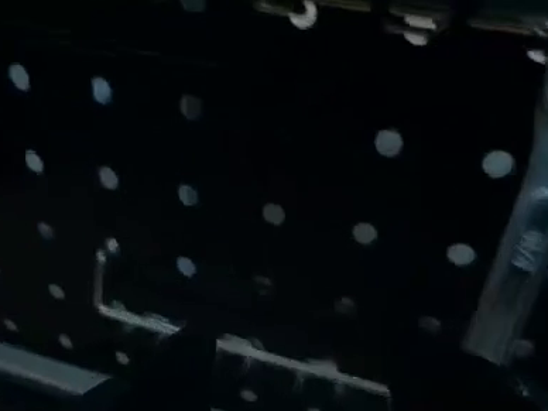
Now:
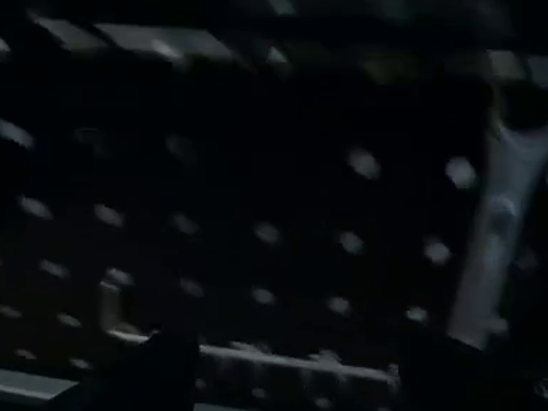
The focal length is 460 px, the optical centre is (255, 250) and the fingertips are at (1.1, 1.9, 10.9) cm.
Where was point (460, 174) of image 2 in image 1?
[497, 164]
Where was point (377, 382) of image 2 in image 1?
[376, 395]
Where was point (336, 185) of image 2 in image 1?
[355, 167]
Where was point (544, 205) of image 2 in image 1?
out of view
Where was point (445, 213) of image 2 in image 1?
[474, 211]
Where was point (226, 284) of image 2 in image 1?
[224, 267]
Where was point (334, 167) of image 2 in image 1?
[354, 146]
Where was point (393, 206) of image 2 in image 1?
[416, 197]
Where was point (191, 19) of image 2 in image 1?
out of view
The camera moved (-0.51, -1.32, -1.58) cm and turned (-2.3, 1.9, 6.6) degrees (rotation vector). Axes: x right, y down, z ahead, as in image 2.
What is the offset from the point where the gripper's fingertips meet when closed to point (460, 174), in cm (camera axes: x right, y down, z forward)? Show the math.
In image 1: (497, 164)
Lens distortion: small
With the camera's turn undone = (497, 164) rotated by (2.3, -1.9, -6.6) degrees = (468, 120)
Shift in y = 120 - 174 = -54 px
Pixels from centre = 120 - 250 = -130 px
Depth = (focal length × move down - pixels from centre × move ahead) / shift = (460 × (-1.32) - (-130) × (-1.58)) / (-54) = (-607.2 - 205.4) / (-54) = -812.6 / (-54) = 15.0 cm
Right of the camera = (x - centre x) × depth / focal length = (460 - 255) × 15.0 / 460 = 6.7 cm
Down from the camera = (y - centre y) × depth / focal length = (174 - 250) × 15.0 / 460 = -2.5 cm
Offset = (right, down, depth) - fingertips = (6.7, -2.5, 15.0) - (1.1, 1.9, 10.9) = (5.6, -4.4, 4.1) cm
If I closed now, would that point be between the fingertips? no
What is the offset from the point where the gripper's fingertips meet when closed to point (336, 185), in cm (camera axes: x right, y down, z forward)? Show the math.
In image 1: (355, 167)
Lens distortion: small
With the camera's turn undone = (355, 167) rotated by (2.3, -1.9, -6.6) degrees = (329, 138)
Shift in y = 138 - 185 = -47 px
Pixels from centre = 138 - 250 = -112 px
Depth = (focal length × move down - pixels from centre × move ahead) / shift = (460 × (-1.32) - (-112) × (-1.58)) / (-47) = (-607.2 - 176.96) / (-47) = -784.16 / (-47) = 16.7 cm
Right of the camera = (x - centre x) × depth / focal length = (336 - 255) × 16.7 / 460 = 2.9 cm
Down from the camera = (y - centre y) × depth / focal length = (185 - 250) × 16.7 / 460 = -2.4 cm
Offset = (right, down, depth) - fingertips = (2.9, -2.4, 16.7) - (1.1, 1.9, 10.9) = (1.8, -4.3, 5.8) cm
If I closed now, would that point be between the fingertips? no
